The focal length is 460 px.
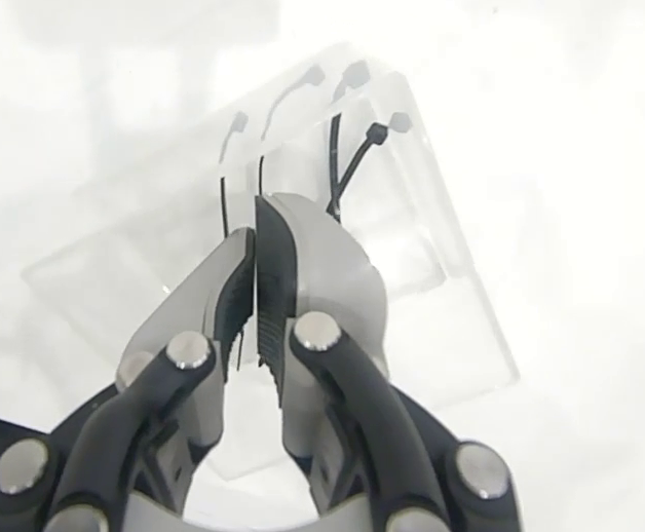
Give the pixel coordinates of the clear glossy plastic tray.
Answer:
(463, 330)

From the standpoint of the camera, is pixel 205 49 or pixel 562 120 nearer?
pixel 205 49

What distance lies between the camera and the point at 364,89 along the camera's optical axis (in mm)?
121

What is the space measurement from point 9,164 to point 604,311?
0.660 feet

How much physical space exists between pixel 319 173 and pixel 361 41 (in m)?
0.037

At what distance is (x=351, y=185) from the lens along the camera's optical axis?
0.137m

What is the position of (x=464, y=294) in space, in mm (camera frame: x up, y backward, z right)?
(-8, -166, 46)

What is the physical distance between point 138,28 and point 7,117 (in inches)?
1.75

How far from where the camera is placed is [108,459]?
0.068 m

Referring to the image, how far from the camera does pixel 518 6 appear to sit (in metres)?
0.116

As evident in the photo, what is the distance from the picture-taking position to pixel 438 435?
0.084m

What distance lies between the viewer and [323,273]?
3.98 inches

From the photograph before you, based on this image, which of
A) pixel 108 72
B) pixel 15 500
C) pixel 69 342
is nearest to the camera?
pixel 15 500

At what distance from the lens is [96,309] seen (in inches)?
5.83

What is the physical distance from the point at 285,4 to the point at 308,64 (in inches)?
0.62

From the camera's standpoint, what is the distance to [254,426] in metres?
0.188

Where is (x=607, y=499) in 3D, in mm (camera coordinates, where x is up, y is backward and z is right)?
(-106, -247, 128)

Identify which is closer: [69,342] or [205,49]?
[205,49]
